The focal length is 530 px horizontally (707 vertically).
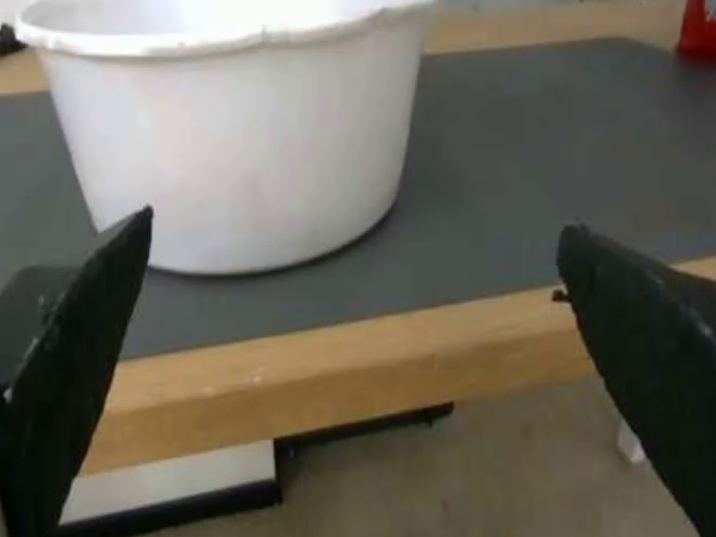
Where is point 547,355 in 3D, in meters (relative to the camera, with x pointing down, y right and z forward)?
(0.031, 0.088, 0.258)

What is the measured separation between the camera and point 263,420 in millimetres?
232

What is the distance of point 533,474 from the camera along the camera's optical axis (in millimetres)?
1297

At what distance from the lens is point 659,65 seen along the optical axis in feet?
1.911

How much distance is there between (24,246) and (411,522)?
1046 millimetres

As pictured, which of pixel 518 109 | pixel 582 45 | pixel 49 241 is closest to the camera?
pixel 49 241

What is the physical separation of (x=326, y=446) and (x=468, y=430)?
364 millimetres

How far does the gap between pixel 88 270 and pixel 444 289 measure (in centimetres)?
19.6

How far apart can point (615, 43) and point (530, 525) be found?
819 millimetres

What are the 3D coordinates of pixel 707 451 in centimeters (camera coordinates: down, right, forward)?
(2.1, 5.4, 8.8)

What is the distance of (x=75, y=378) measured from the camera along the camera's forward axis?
0.090 metres

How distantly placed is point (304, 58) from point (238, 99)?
0.031m

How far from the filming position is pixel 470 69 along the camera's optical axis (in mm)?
580

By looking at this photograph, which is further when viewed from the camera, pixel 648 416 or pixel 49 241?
pixel 49 241

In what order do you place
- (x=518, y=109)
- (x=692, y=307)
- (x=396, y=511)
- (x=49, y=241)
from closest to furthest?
1. (x=692, y=307)
2. (x=49, y=241)
3. (x=518, y=109)
4. (x=396, y=511)

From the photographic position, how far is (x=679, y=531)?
3.941 ft

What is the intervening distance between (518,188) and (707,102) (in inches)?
9.85

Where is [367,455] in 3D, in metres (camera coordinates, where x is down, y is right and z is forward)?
(0.343, 0.022, 1.314)

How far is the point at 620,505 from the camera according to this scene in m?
1.243

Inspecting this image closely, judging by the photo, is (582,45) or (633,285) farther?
(582,45)

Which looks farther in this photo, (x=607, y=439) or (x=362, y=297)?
(x=607, y=439)

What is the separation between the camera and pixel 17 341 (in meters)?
0.079

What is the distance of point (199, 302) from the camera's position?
25.4 cm
